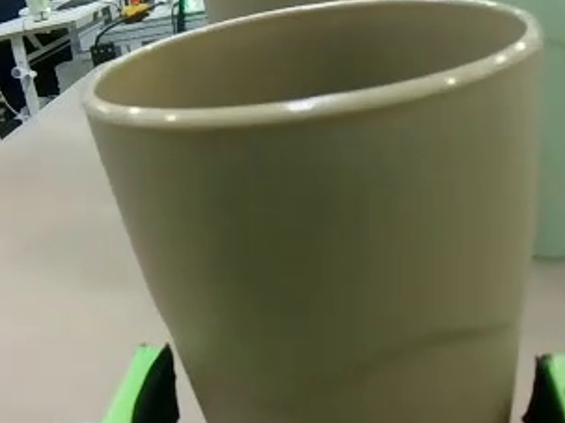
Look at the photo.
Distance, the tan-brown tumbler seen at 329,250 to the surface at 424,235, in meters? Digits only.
0.015

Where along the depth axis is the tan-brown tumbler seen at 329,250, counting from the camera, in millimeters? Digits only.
99

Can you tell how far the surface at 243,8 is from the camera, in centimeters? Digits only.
27.0

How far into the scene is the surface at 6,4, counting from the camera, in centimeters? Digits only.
274.1

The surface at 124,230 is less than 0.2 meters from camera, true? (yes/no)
No

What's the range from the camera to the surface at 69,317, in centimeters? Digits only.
35.7

